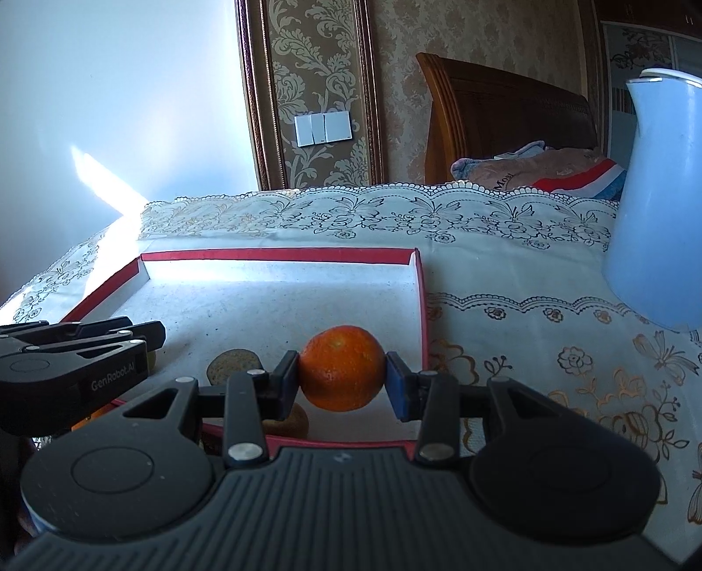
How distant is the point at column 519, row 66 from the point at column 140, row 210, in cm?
178 centimeters

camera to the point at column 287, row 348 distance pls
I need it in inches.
9 inches

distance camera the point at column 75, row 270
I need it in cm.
41 centimeters

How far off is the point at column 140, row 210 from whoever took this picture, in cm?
67 centimeters

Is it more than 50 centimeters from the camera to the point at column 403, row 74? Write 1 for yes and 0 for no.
1

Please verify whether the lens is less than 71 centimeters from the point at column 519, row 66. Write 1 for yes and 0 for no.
0

